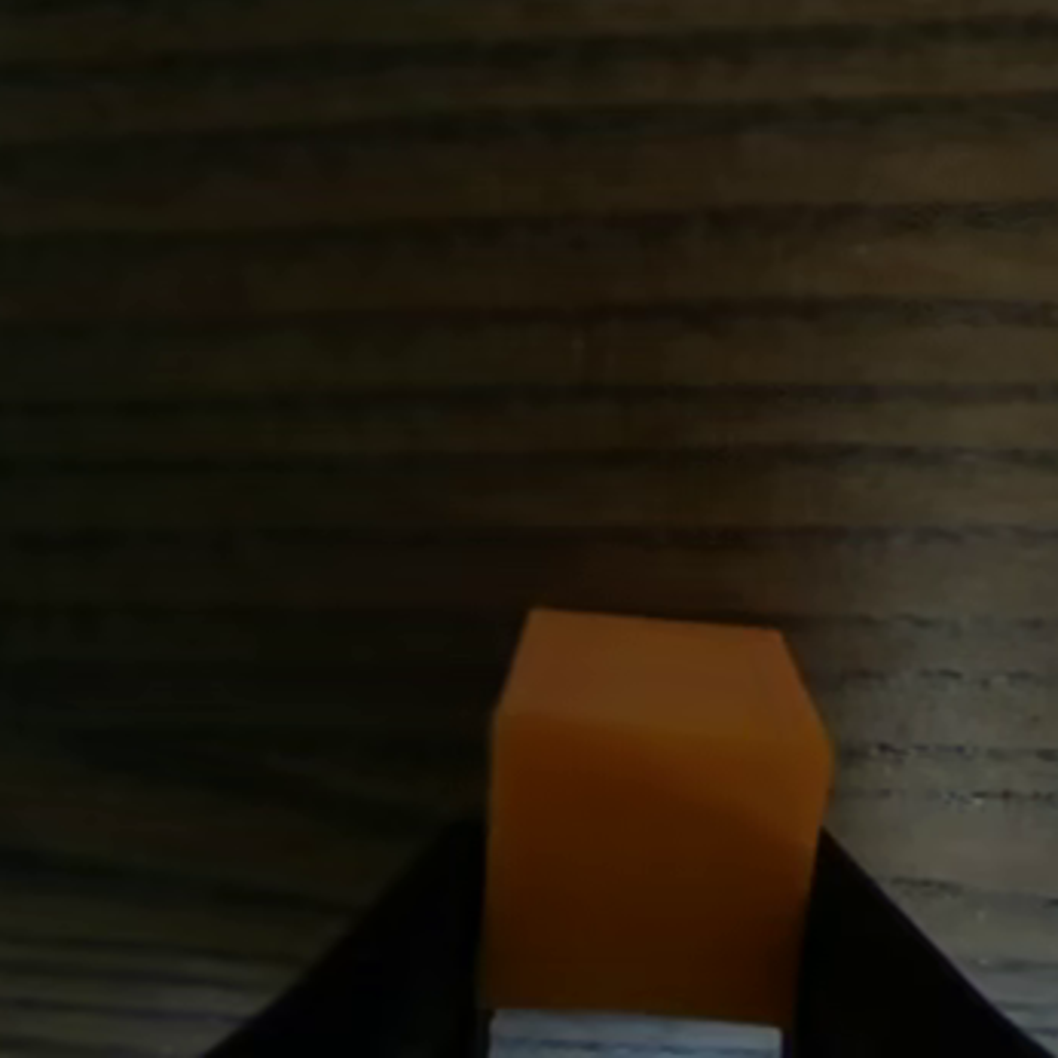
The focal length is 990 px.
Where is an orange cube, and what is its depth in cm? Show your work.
Location: (662, 769)
Opposite edges: (491, 806), (818, 828)
Size in pixels = sqrt((818 - 491)^2 + (828 - 806)^2) = 328 px
Real size: about 2.5 cm
Distance = focal length * real size / size in pixels = 990 * 2.5 / 328 = 7.5 cm
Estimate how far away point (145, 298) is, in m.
0.093
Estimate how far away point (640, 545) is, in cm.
9.8
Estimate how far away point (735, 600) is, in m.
0.100
